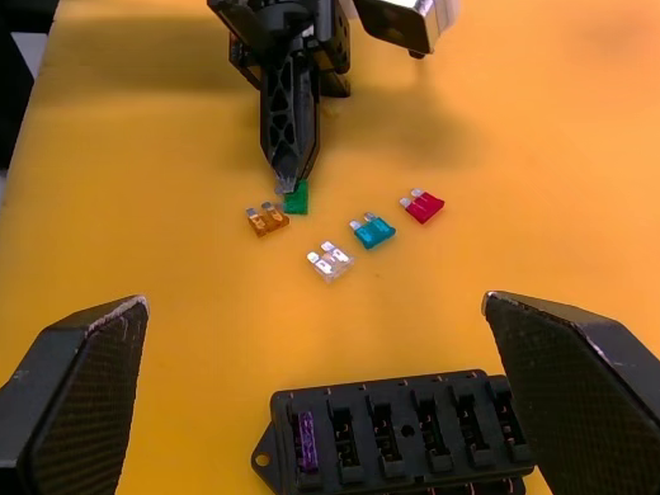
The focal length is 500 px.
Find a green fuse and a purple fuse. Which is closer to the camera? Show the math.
Green fuse: at (296, 199), depth ~ 26.0 cm
Purple fuse: at (305, 418), depth ~ 17.2 cm
Comparison: 17.2 < 26.0
Closer to the camera: purple fuse
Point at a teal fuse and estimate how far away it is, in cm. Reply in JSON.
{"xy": [376, 231], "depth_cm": 25.0}
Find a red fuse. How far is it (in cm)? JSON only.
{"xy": [420, 204], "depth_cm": 26.0}
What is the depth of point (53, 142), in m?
0.28
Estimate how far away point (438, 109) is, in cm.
30.8
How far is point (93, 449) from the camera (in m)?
0.07
